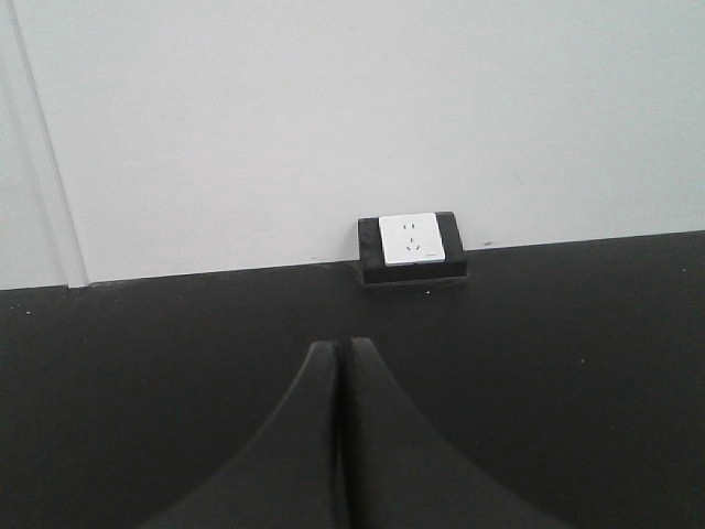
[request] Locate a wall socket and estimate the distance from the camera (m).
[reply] (412, 237), 0.786 m
